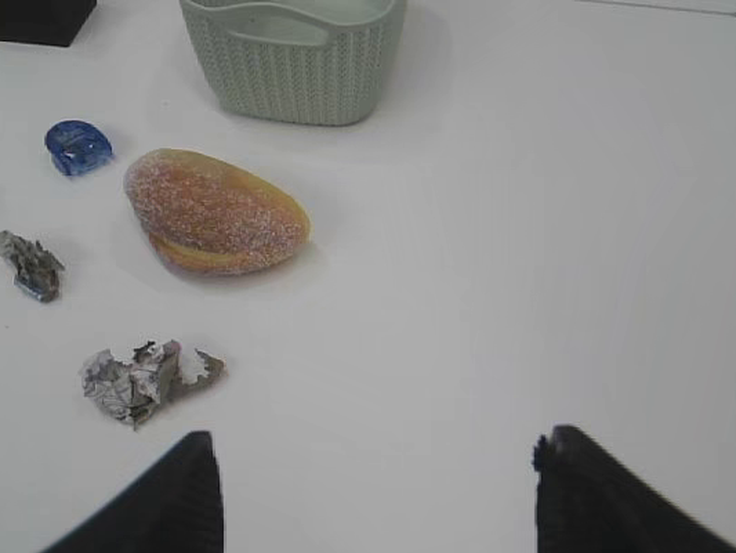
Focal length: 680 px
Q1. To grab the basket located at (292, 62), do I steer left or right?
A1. left

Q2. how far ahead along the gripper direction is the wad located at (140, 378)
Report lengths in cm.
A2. 21.5cm

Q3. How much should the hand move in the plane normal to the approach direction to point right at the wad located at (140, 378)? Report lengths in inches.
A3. 4.8in left, 4.3in down

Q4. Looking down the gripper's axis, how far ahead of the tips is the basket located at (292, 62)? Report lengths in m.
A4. 0.382m

